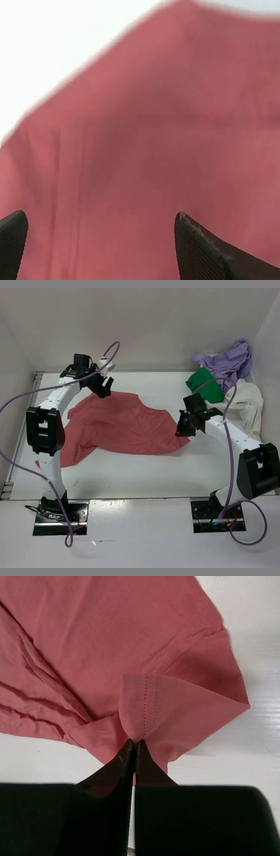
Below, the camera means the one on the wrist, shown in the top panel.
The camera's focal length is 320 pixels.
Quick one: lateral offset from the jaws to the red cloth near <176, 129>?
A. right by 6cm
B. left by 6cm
A
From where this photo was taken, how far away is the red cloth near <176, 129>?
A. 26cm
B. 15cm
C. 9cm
A
